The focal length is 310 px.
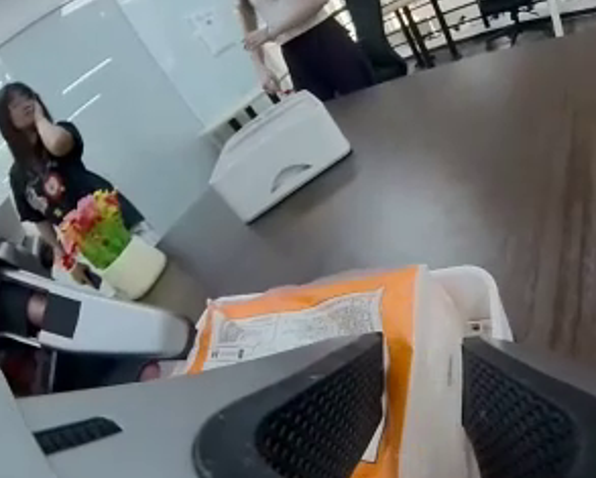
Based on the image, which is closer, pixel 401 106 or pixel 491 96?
pixel 491 96

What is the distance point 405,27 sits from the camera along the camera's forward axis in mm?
2224

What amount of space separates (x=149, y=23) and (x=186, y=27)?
0.34 m

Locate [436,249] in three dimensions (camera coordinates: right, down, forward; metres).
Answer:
(0.103, 0.010, 0.218)

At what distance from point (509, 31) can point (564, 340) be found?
309.4 centimetres

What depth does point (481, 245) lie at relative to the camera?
191mm

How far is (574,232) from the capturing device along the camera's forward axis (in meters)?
0.14

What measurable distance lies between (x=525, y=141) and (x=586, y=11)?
3.16 m

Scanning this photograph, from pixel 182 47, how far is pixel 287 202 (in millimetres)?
2962

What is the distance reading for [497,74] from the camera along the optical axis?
33.2cm

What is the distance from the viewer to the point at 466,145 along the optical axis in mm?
274

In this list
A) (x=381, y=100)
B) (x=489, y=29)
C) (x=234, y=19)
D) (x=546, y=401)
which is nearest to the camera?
(x=546, y=401)

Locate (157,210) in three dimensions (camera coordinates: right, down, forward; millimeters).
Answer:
(-1193, -212, 2701)

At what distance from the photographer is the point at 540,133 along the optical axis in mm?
212

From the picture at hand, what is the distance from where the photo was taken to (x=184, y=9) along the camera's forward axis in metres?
2.56

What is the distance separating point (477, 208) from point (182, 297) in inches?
15.03

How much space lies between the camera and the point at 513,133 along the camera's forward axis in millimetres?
238

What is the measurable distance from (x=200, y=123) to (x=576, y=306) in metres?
3.10

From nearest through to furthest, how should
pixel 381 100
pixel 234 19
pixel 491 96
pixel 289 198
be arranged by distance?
pixel 491 96
pixel 289 198
pixel 381 100
pixel 234 19

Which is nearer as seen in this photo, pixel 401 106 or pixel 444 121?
pixel 444 121

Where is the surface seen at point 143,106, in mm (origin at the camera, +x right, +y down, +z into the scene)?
(-1376, -1049, 2551)

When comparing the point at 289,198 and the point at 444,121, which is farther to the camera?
the point at 289,198

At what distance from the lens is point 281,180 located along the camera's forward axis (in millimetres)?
448
